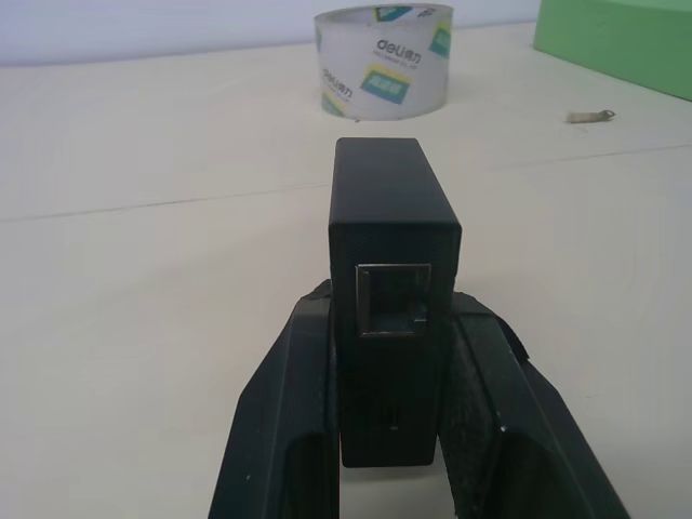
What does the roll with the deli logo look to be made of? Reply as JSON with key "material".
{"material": "clear plastic"}

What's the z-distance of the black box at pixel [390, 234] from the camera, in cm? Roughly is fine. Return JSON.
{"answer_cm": 7}

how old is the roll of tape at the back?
can't tell from the photo

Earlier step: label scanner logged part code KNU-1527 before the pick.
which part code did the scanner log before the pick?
The scanner logged part code KNU-1527.

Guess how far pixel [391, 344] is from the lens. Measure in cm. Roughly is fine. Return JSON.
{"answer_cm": 7}

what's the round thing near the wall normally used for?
sticking or sealing things

